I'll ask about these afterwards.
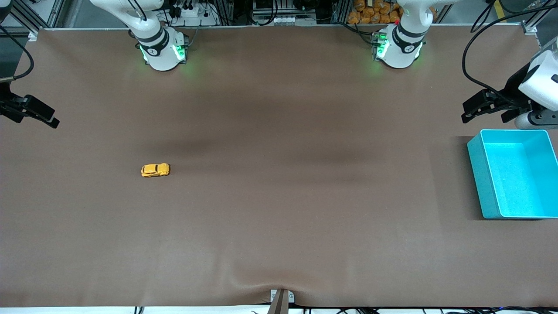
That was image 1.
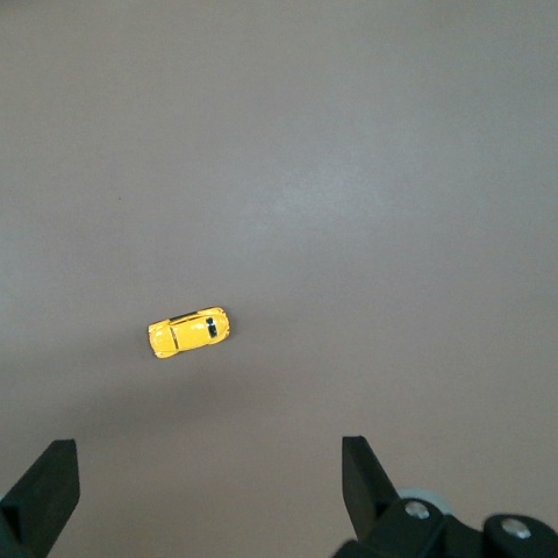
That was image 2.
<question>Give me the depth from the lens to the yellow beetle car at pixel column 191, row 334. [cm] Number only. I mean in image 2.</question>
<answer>55.9</answer>
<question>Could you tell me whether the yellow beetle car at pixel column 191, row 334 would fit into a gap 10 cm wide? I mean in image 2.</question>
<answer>Yes</answer>
